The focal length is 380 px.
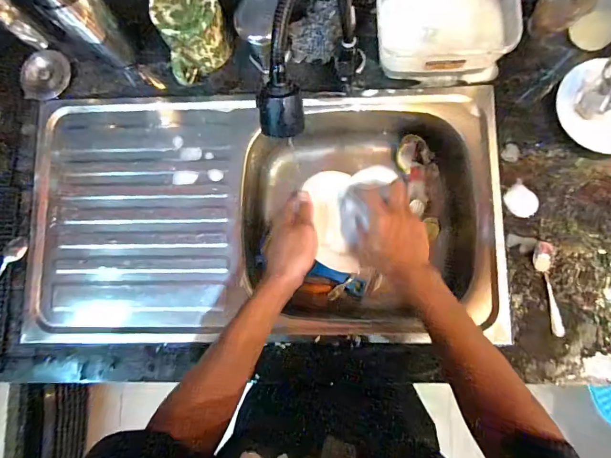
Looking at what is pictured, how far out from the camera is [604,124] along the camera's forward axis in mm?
581

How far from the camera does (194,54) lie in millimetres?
591

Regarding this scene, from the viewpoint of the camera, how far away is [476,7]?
0.585 metres

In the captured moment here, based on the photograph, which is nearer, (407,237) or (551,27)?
(407,237)

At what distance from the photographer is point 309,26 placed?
607 millimetres

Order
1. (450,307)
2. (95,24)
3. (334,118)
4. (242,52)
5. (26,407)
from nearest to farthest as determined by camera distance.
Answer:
(450,307) → (95,24) → (242,52) → (334,118) → (26,407)

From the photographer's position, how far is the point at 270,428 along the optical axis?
54.5 cm

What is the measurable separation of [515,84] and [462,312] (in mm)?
388

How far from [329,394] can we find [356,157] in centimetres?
42.1

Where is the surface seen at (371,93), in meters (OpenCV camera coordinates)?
(0.108, -0.220, 0.623)

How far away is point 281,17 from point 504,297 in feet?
1.599

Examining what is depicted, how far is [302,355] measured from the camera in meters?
0.579

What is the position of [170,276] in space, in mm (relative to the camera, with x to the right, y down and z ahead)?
(-225, 80, 636)

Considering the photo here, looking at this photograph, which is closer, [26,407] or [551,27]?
[551,27]

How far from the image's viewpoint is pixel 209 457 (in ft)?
1.350

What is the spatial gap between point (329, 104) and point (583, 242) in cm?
44.4

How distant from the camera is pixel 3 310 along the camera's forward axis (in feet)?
2.003

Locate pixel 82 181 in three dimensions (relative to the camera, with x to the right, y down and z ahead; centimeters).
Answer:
(-36.5, -7.9, 62.8)

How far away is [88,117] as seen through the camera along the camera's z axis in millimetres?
663

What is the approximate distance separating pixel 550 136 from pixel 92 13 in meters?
0.706

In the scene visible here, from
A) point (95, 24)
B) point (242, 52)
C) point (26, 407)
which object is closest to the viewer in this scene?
point (95, 24)

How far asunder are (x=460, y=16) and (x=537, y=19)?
0.119m

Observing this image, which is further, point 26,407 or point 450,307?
point 26,407
